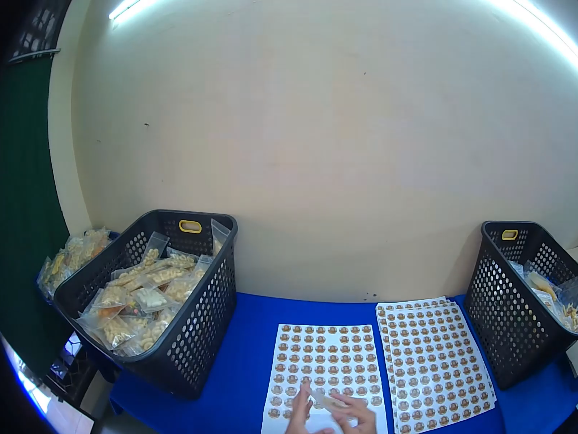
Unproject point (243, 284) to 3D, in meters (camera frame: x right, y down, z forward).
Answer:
(-0.177, 0.257, 0.811)

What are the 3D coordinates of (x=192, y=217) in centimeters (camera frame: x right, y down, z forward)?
(-33.4, 0.3, 71.5)

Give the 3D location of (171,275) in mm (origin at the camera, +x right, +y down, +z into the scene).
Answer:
(-367, 179, 599)

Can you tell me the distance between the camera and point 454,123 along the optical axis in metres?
0.55

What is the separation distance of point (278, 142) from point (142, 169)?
1.774ft

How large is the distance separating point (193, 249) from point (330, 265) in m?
0.49

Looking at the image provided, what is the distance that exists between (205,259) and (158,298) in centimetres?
19.8

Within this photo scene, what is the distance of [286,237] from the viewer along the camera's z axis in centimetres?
71.7

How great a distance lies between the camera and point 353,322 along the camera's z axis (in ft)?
2.24

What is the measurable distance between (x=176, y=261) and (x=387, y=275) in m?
0.74

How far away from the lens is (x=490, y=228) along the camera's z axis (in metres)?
0.53

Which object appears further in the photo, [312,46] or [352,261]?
[352,261]

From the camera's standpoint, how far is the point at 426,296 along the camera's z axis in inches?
28.27

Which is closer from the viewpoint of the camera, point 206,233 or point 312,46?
point 312,46

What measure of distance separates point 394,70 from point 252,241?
2.255 ft

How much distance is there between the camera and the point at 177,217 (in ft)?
2.38

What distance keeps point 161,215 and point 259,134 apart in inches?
18.44

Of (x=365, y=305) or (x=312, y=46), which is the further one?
(x=365, y=305)

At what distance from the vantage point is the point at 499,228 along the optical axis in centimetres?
52.4

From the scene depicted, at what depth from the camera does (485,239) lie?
485 millimetres

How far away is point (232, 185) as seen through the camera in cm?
67.4
